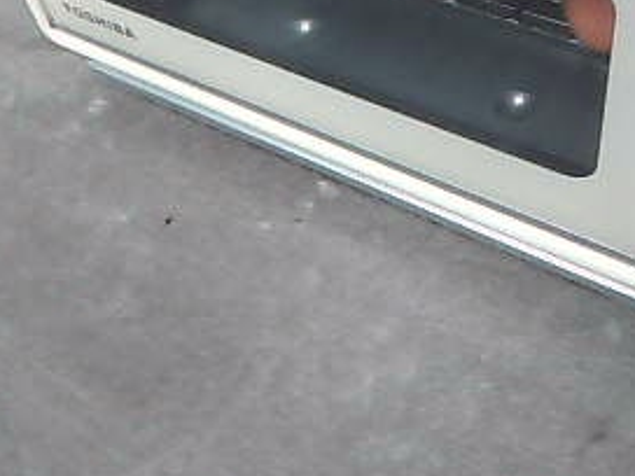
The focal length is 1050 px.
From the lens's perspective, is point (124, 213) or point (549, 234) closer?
point (549, 234)

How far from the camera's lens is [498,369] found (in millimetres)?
395

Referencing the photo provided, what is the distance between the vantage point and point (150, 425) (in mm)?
400

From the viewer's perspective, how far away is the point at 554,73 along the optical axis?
32.7 cm

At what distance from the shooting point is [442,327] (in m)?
0.407

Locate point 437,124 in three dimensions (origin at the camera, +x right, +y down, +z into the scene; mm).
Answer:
(41, -39, 376)

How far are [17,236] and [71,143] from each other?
54 millimetres

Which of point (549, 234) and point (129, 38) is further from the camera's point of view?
point (129, 38)

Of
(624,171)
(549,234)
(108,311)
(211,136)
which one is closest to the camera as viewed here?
(624,171)

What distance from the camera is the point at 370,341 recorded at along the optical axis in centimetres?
40.8

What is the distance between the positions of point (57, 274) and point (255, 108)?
111mm

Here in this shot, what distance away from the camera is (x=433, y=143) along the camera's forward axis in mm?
385

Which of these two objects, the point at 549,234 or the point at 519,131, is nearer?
the point at 519,131

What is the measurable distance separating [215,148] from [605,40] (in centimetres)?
21.2

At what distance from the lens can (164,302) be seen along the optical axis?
431 mm

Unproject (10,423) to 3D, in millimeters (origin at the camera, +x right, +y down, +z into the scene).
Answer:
(-123, 75, 409)

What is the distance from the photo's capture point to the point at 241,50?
420 millimetres

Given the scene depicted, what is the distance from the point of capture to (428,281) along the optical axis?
0.419 m

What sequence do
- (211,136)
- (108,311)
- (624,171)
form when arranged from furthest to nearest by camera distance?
(211,136), (108,311), (624,171)

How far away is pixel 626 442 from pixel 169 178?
0.216 metres

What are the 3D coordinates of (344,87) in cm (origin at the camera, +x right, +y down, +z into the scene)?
(1.0, -5.6, 39.7)

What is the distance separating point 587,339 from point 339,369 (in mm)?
89

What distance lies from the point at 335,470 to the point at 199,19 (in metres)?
0.200
